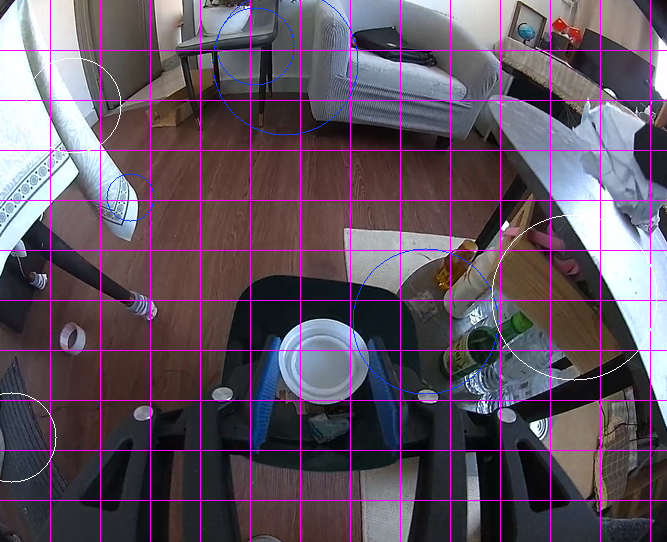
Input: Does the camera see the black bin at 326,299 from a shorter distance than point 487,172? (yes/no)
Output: Yes.
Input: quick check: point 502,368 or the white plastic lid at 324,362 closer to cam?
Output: The white plastic lid at 324,362.
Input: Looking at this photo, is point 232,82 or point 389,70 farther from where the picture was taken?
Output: Point 232,82.
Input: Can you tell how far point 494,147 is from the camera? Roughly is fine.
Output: 131 centimetres.
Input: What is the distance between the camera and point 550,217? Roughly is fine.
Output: 12 centimetres.
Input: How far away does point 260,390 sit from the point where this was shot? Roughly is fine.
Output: 8 centimetres.
